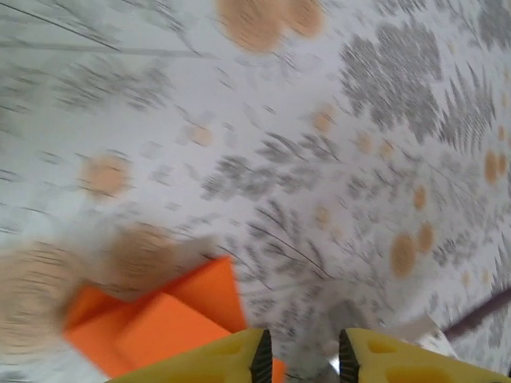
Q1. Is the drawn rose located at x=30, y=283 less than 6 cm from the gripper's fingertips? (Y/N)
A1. N.

